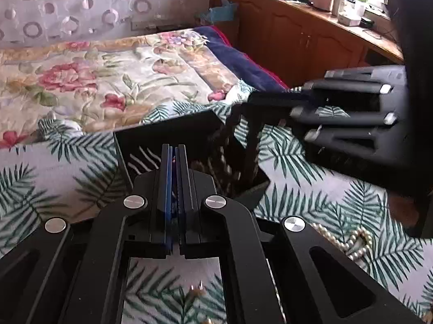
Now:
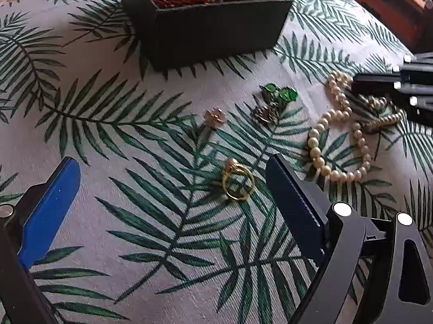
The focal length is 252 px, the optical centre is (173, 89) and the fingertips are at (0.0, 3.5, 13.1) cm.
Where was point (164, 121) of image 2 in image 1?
[159, 292]
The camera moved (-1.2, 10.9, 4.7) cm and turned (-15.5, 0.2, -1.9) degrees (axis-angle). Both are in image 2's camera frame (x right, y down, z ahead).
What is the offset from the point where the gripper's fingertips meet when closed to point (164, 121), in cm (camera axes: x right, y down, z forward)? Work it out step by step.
In image 1: (159, 292)
Lens distortion: too large to triangulate
Depth by eye ~ 16.9 cm
Right of the camera = (x - centre x) * depth / focal length = (164 - 173) * 16.9 / 252 = -0.6 cm
Down from the camera = (y - centre y) * depth / focal length = (121 - 89) * 16.9 / 252 = 2.1 cm
From the fingertips = (right, down, depth) - fingertips = (-0.6, 2.1, 16.9) - (0.0, 3.5, 13.1) = (-0.6, -1.4, 3.8) cm
Between the fingers? no
